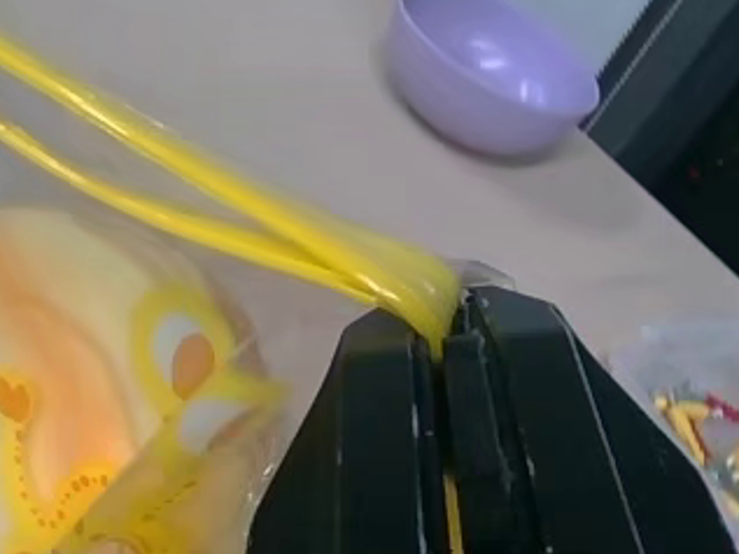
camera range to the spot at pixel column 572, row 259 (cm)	50.7
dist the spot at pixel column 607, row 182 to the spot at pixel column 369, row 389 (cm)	54.7
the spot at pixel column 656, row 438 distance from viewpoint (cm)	7.1
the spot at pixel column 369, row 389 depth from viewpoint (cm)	7.7
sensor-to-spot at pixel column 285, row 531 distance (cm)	6.7
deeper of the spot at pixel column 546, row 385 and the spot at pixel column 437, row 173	spot at pixel column 437, row 173
